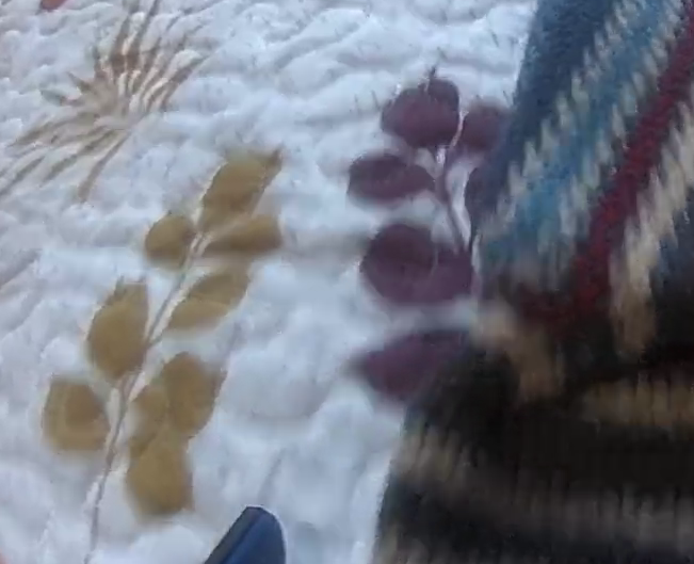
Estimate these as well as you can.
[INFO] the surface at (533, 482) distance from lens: 11.4 cm.
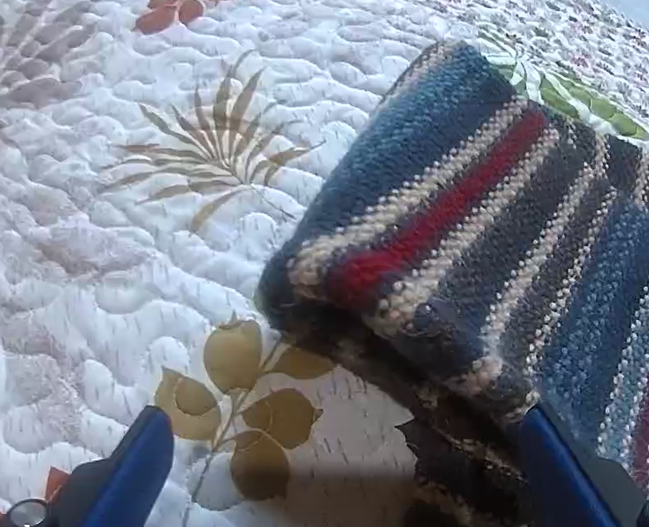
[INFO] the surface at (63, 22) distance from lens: 28.0 cm.
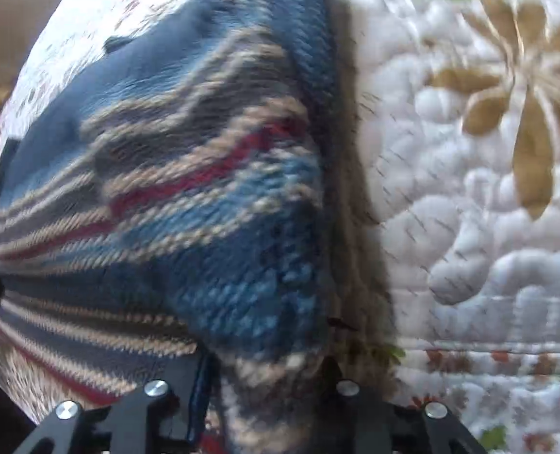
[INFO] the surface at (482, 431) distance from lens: 7.5 cm.
